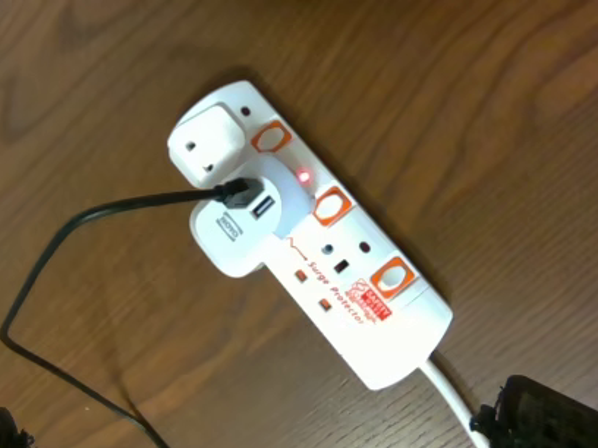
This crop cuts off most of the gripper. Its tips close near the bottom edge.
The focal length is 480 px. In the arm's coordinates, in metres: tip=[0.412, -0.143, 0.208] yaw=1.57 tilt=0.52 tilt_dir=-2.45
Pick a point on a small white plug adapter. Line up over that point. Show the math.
Small white plug adapter: at (235, 232)
Spot straight below the gripper: (357, 309)
Gap right in the image ≈ -0.062 m
Gap up in the image ≈ 0.044 m
Image right, in the arm's axes = (cos(yaw), sin(yaw)) = (cos(1.57), sin(1.57)) = (0.001, 1.000)
Image up, in the arm's axes = (-sin(yaw), cos(yaw)) = (-1.000, 0.001)
Move = gap right × image right + gap up × image up = -0.062 × (0.001, 1.000) + 0.044 × (-1.000, 0.001) = (-0.044, -0.062) m
New position = tip + move = (0.412, -0.143) + (-0.044, -0.062) = (0.368, -0.205) m
Distance to move = √((-0.044)² + (-0.062)²) = 0.076 m
Lined up already (within 0.02 m)? 0.076 ≥ 0.02, so no
